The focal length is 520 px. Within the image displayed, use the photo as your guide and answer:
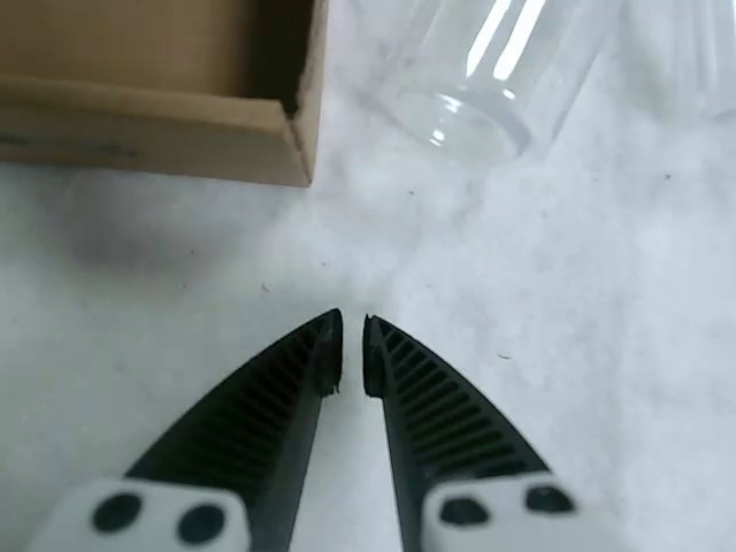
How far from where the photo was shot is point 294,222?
15.5 centimetres

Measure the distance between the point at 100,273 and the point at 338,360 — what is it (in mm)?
77

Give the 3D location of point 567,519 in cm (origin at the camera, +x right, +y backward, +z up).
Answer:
(2.9, -7.4, -3.5)

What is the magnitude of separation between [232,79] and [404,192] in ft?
0.200

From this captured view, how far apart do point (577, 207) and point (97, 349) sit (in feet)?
0.481

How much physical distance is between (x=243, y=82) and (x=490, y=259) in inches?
3.56

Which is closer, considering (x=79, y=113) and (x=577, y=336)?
(x=79, y=113)

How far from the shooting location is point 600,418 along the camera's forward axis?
152 mm

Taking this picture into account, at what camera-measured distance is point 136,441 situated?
149 millimetres

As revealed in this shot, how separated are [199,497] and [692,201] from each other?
0.157 m

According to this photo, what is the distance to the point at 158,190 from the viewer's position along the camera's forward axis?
15.4cm

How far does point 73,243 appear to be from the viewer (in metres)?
0.153

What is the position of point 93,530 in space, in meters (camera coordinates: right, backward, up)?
(-0.036, -0.069, -0.035)

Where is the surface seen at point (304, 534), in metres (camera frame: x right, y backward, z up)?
(-0.016, -0.149, -0.075)

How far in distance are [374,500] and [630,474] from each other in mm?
74

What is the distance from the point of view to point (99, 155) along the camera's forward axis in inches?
5.31

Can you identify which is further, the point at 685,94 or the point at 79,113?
the point at 685,94

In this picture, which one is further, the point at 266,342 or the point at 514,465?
the point at 266,342

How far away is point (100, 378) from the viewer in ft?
0.494

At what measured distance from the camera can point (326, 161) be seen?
0.511ft

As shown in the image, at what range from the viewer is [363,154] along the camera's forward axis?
0.156 meters
